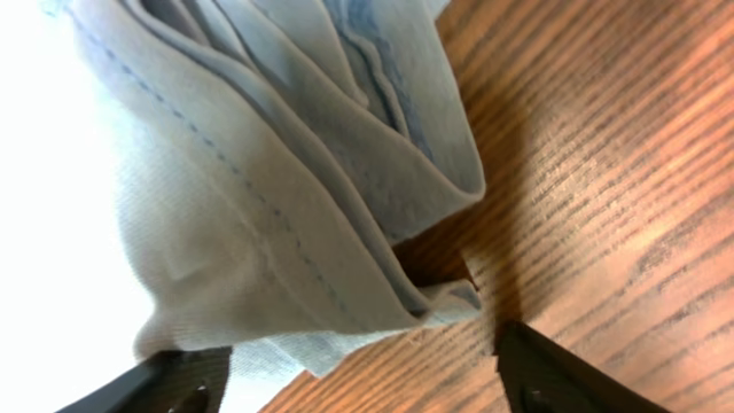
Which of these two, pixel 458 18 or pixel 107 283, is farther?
pixel 107 283

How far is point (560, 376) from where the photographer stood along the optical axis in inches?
2.68

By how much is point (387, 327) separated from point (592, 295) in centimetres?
5.1

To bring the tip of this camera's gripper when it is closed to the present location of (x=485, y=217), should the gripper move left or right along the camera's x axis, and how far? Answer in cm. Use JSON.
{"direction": "right", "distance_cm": 2.7}

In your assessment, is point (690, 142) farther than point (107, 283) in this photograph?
No

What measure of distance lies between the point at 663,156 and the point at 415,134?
49 mm

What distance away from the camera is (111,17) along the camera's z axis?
63mm

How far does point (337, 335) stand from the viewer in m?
0.083

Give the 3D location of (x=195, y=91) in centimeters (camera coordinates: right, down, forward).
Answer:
(-2.9, -2.0, 6.4)

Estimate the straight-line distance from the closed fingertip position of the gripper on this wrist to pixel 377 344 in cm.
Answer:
0.9

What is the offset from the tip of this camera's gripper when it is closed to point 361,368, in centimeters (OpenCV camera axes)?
(0.0, 1.2, 1.1)

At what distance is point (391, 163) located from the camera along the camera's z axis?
0.227 feet

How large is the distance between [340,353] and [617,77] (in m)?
0.083

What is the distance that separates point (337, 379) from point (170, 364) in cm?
5.3

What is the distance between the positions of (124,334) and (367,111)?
0.092m

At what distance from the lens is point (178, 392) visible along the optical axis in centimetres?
7.1

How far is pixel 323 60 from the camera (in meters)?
0.065

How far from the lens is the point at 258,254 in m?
0.075

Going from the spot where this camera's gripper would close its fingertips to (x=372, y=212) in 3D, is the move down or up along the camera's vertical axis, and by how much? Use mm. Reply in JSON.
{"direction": "up", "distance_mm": 33}

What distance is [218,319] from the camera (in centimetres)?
8.0

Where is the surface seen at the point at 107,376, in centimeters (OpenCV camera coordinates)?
(-7.9, 5.3, 11.4)

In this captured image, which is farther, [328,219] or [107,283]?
[107,283]

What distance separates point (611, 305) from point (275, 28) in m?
0.097

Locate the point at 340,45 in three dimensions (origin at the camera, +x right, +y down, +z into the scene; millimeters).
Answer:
(-4, -28, 65)

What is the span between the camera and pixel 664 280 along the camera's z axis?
0.279ft
